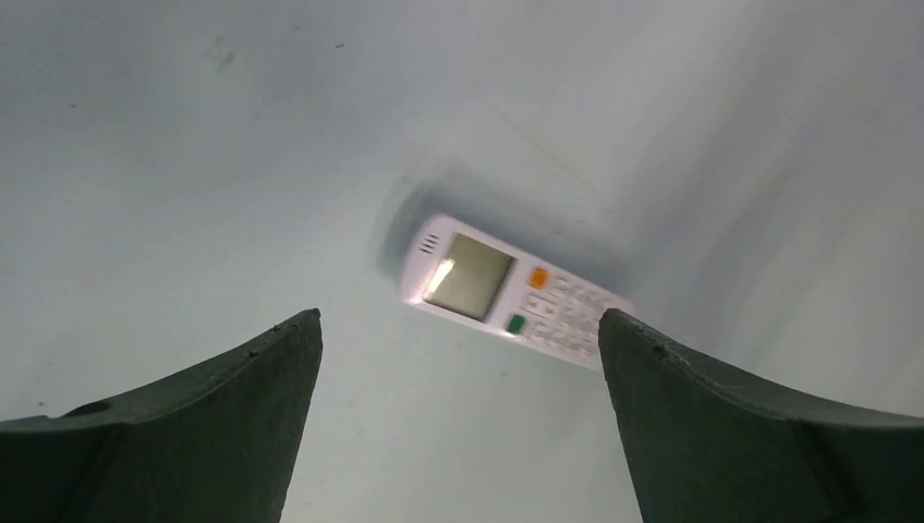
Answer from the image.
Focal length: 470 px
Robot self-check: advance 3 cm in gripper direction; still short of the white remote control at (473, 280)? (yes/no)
yes
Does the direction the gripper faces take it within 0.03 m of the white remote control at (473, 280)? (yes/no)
no
